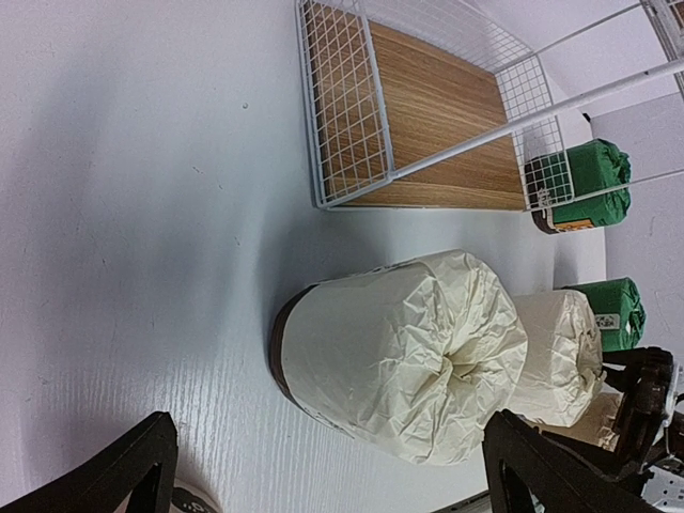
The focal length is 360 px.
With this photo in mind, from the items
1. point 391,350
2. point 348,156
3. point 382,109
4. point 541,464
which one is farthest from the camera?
point 348,156

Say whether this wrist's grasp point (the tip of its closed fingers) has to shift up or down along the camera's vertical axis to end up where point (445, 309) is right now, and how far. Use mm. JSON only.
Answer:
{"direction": "up", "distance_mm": 26}

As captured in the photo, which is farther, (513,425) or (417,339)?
(417,339)

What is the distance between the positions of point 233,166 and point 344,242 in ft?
0.328

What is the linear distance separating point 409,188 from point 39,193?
27.8 cm

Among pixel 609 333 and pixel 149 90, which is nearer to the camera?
pixel 149 90

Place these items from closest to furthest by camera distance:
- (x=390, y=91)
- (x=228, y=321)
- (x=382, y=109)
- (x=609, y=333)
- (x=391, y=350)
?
(x=391, y=350), (x=382, y=109), (x=228, y=321), (x=390, y=91), (x=609, y=333)

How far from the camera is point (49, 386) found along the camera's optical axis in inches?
6.19

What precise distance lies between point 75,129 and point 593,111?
3.302 feet

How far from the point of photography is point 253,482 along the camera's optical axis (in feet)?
0.702

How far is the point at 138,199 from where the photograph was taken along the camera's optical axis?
20.0 centimetres

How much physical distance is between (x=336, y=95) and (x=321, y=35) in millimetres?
61

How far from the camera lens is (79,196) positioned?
0.180 m

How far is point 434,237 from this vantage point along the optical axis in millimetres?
329

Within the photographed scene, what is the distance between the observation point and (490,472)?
8.6 centimetres

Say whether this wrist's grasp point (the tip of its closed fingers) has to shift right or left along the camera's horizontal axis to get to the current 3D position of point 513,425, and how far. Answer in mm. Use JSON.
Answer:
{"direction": "right", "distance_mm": 48}

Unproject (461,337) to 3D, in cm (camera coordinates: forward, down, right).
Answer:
(18.1, 4.6, 6.8)

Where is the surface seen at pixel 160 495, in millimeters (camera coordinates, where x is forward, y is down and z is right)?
(78, 68, -48)

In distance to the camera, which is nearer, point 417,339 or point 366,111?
point 417,339

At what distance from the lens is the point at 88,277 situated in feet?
0.588

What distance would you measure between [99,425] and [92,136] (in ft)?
0.581

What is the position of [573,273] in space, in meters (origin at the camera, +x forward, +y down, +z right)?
(0.512, 0.038, 0.400)

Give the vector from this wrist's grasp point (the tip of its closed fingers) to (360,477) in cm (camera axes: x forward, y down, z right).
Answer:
(16.6, 13.4, 2.4)

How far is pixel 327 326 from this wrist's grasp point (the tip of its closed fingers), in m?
0.089

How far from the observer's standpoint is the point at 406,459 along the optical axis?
0.156 meters

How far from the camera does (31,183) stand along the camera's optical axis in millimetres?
164

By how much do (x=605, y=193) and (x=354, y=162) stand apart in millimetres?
328
